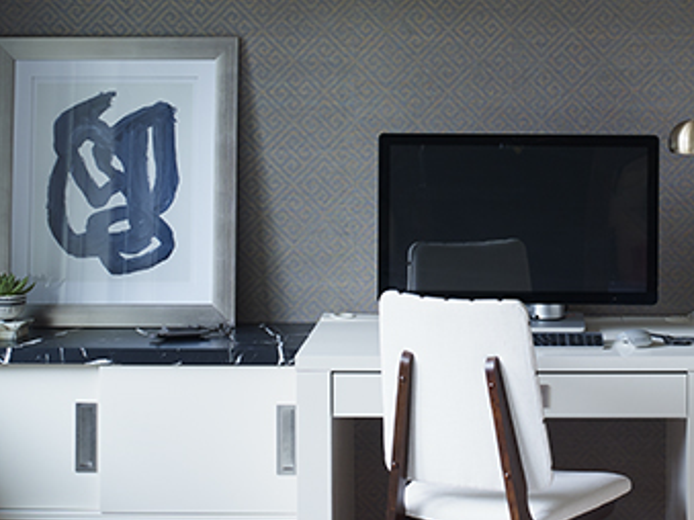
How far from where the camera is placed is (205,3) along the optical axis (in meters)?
3.75

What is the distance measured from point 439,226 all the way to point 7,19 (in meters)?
1.31

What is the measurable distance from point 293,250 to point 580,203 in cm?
81

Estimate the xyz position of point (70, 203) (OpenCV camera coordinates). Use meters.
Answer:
(-0.74, -0.16, 3.84)

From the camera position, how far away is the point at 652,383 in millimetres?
3193

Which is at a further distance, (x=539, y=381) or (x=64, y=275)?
(x=64, y=275)

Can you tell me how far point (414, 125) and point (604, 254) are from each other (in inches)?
24.7

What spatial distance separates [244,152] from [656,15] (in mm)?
1184

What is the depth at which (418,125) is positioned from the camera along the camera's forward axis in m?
3.71

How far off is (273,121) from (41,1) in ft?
2.32

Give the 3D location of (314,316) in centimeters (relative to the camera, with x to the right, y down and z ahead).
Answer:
(-8, 15, 383)

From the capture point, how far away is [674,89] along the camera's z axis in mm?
3611

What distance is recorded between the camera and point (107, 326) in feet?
12.6

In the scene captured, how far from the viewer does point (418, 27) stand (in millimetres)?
3674

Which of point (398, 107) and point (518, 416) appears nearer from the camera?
point (518, 416)

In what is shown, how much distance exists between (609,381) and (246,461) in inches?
36.8

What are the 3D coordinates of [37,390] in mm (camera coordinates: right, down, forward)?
(-762, 317, 3591)

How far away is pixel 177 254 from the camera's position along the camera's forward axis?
381 centimetres

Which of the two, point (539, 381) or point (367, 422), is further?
point (367, 422)

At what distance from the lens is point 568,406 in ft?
10.6

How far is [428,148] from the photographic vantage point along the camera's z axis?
11.6ft
